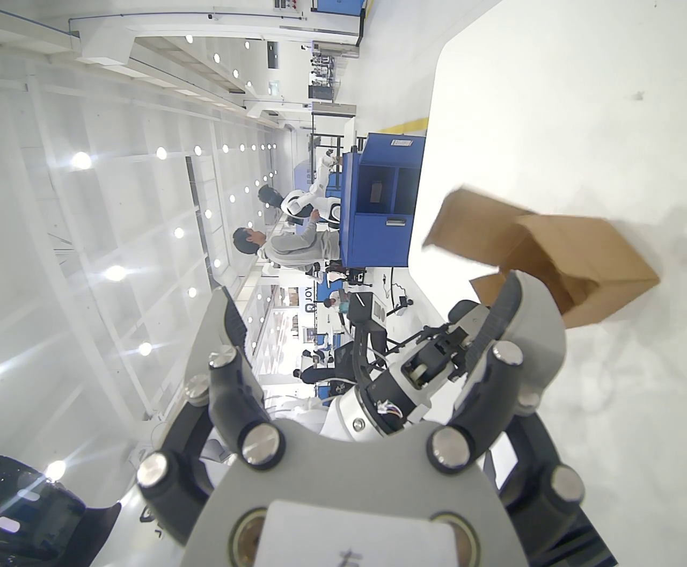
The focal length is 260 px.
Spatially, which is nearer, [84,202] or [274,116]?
[84,202]

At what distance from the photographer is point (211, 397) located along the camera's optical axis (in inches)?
2.85

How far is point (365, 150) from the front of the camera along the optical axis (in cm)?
109.4

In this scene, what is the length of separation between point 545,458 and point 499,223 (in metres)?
0.237

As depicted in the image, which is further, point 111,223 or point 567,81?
point 111,223

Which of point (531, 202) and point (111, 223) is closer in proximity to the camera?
point (531, 202)

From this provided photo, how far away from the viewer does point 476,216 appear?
258 mm

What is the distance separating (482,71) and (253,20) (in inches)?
201.88

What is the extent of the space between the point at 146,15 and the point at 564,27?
5.124 m

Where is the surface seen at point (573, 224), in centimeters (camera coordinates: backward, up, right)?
(-23.5, 4.4, 20.3)

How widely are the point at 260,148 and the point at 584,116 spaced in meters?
7.622

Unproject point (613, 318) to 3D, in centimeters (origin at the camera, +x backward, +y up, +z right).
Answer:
(-24.4, -4.7, 25.4)

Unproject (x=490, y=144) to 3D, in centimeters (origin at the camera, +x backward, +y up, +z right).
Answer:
(-42.5, 21.1, 22.8)

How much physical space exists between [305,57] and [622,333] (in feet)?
23.892

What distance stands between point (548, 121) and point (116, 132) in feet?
17.760

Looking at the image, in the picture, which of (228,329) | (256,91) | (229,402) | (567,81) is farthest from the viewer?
(256,91)

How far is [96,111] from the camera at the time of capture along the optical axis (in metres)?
3.264

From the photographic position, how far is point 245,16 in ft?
11.906

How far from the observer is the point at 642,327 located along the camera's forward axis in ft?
0.713

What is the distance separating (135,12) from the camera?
291.3 centimetres

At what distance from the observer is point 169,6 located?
9.980 ft

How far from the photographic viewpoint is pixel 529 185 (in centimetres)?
34.8

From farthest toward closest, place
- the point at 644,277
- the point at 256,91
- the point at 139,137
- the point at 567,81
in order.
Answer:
1. the point at 256,91
2. the point at 139,137
3. the point at 567,81
4. the point at 644,277
